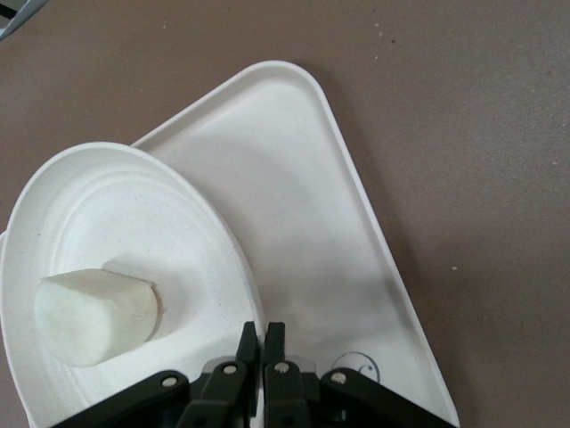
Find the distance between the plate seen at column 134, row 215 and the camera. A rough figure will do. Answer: It's roughly 19 centimeters from the lens.
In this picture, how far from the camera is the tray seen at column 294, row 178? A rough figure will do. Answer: 18 centimeters, roughly.
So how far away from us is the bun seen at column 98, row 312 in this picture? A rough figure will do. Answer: I'd say 16 centimeters.
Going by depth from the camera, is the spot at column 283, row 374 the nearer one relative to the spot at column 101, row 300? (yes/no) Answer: Yes.
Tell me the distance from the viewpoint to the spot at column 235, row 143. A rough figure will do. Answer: Around 19 centimeters.
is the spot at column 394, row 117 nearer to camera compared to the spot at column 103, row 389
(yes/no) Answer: Yes.
